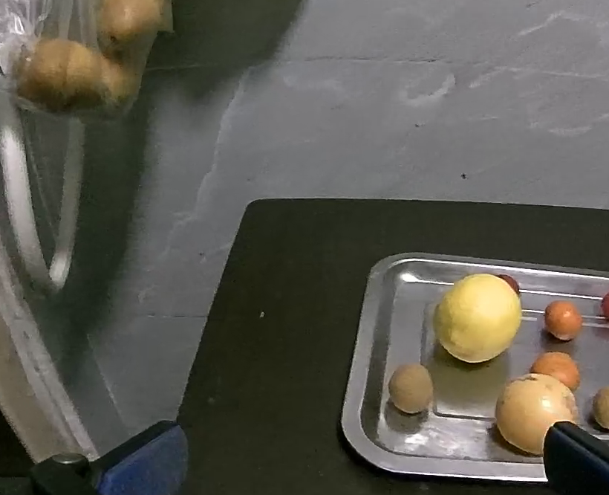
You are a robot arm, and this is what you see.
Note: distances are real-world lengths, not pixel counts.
> What is the Euclidean distance between the spot at pixel (529, 351) and the spot at pixel (56, 157)?
47.7 centimetres
> At what distance from the camera does the spot at pixel (393, 473) appear?
27.0 centimetres
> Say how far the spot at pixel (277, 326) is from the spot at pixel (393, 473).
14.9 centimetres
> Depth to the spot at pixel (531, 309), please.
38.4 centimetres
> between the spot at pixel (277, 326) and the spot at pixel (227, 41) which is further from camera
the spot at pixel (227, 41)
